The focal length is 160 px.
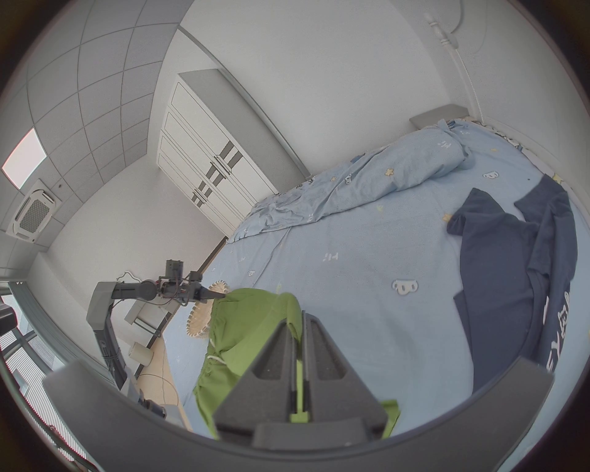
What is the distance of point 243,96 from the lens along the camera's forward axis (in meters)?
1.272

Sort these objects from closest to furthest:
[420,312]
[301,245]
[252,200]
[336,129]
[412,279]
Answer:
[420,312], [412,279], [301,245], [336,129], [252,200]

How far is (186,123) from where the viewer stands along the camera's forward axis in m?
1.175

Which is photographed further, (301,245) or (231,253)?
(231,253)

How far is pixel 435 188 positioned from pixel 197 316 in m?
1.049

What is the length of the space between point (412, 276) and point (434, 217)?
0.177 metres

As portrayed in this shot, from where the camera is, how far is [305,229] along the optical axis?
688mm

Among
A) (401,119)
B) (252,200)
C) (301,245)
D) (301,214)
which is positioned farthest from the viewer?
(252,200)

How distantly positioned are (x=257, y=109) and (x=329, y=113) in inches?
29.15

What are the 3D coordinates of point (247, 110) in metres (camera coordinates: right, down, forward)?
(-0.472, -1.269, 1.311)

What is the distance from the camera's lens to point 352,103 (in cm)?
104.3

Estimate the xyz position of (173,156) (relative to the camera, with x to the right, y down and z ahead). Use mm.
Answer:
(-1541, -1018, 1594)

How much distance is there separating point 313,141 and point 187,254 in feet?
9.012

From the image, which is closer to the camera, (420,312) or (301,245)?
(420,312)

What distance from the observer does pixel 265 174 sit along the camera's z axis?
1.362 m

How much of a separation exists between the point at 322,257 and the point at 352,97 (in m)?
1.374

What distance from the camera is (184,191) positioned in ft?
6.841

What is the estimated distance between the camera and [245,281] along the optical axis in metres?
0.683

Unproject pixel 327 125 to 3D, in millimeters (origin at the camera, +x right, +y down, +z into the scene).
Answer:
(311, -1026, 1271)

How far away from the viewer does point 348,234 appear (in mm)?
490

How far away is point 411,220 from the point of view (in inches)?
14.29

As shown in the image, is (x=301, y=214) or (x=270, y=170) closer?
(x=301, y=214)

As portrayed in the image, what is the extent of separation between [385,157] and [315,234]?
0.421 m
